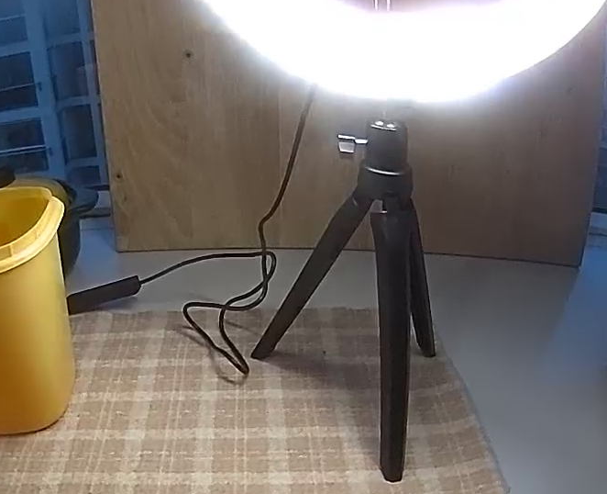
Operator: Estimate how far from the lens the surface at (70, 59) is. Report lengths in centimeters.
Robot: 61.4 cm
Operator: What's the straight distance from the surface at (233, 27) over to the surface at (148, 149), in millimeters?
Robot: 153 mm
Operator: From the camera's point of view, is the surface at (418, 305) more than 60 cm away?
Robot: no
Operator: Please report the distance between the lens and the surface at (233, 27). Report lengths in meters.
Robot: 0.529 m
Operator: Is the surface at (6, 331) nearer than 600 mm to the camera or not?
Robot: yes
